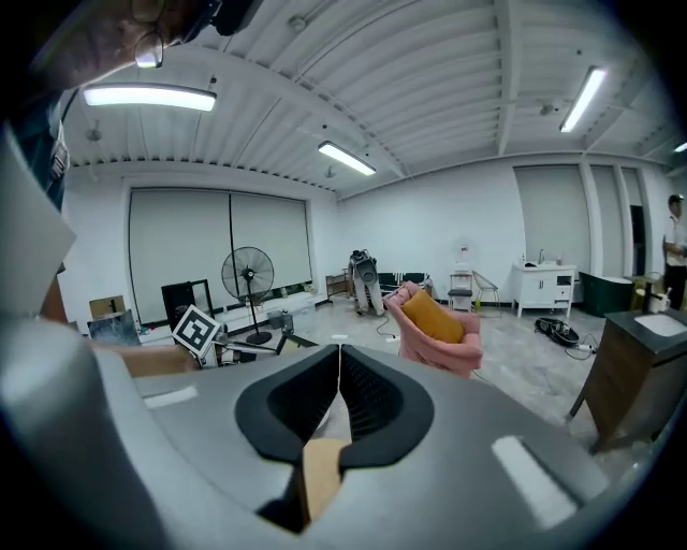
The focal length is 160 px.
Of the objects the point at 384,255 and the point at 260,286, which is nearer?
the point at 260,286

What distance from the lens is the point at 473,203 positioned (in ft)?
8.064

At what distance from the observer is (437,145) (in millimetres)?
2181

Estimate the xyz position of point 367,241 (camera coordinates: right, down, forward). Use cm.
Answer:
(63.3, -75.9, 410.2)

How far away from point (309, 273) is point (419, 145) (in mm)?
3621

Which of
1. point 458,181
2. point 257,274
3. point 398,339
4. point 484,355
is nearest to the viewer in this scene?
point 484,355

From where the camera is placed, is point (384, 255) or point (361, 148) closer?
point (361, 148)

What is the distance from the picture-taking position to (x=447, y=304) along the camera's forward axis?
2.993 m

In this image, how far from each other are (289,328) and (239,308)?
1.091m

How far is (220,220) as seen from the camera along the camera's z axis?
2.501m

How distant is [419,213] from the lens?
10.486 feet

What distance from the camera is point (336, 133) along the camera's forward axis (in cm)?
193.9

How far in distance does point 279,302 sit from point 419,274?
306.3 cm

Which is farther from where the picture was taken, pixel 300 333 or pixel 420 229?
pixel 420 229

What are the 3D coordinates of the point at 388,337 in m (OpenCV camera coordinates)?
(0.620, 0.924, 2.103)

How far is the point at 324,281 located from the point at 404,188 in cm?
299.1

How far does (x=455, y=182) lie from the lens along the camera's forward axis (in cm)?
261.0

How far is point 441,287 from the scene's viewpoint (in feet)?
10.033

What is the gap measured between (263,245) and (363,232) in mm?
2438

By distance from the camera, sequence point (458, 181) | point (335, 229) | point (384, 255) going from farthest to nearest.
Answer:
point (335, 229)
point (384, 255)
point (458, 181)

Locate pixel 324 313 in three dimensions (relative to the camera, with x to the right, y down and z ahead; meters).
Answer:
(-0.390, 0.906, 3.398)

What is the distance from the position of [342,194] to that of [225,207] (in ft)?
9.617

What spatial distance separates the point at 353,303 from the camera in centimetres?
328.6
